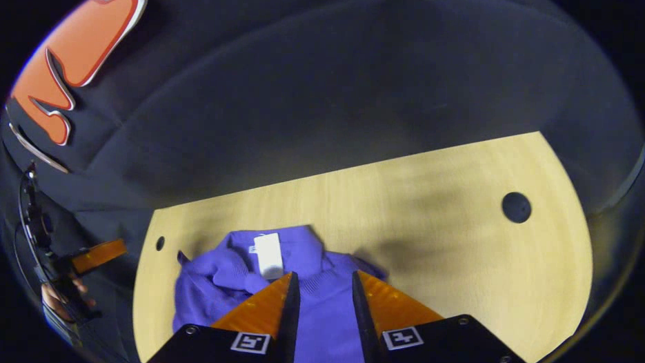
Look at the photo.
### Less than 11 centimetres between the lens and the surface at (305, 321)?
1. Yes 2. No
2

### The surface at (200, 73) or the surface at (491, 228), which one's closer?
1. the surface at (200, 73) 2. the surface at (491, 228)
1

### How far are the surface at (210, 143) and the surface at (247, 141) from each other?
1. 38.6 centimetres 2. 5.3 centimetres 3. 10.3 centimetres 4. 19.9 centimetres
2

### I want to know how far the surface at (247, 141) is from the camera.
1. 59.6 centimetres 2. 27.4 centimetres 3. 12.6 centimetres
2

### How far does the surface at (270, 152) lie from the point of view of this shot?
1. 143.1 centimetres 2. 66.5 centimetres 3. 307.9 centimetres 4. 30.9 centimetres
4

### dist the surface at (200, 73) to the surface at (305, 321)?
1. 16.9 centimetres 2. 35.4 centimetres 3. 3.9 centimetres 4. 8.1 centimetres
2

### Need the closer of the surface at (159, 96) and the surface at (210, 143) to the camera.
1. the surface at (210, 143) 2. the surface at (159, 96)
2

